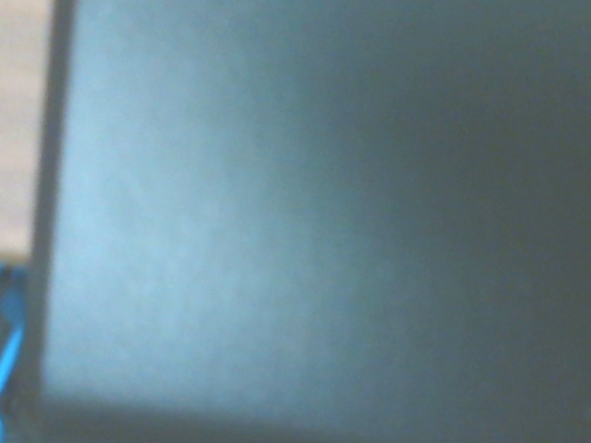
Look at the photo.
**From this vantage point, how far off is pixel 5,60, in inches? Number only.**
2.6

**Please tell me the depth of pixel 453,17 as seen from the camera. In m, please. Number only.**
0.053

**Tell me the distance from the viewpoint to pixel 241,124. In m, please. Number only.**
0.054

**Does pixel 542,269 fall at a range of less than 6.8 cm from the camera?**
yep

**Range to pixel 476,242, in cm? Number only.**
5.4

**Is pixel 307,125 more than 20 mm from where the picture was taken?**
yep

